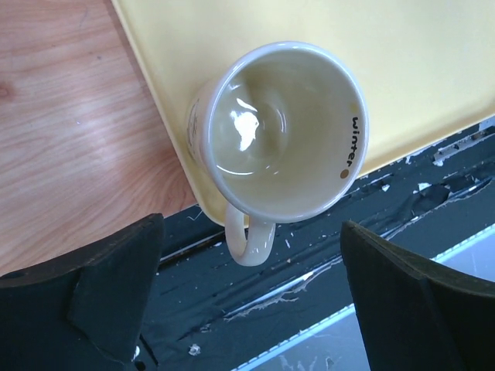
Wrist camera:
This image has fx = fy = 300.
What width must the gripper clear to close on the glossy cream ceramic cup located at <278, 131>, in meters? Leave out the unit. 0.081
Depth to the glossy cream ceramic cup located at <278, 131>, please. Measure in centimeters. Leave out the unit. 21.7
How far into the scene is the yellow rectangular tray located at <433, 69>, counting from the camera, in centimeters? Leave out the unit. 25.8
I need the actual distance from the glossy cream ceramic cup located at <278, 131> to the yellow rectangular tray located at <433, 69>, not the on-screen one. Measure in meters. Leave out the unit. 0.157
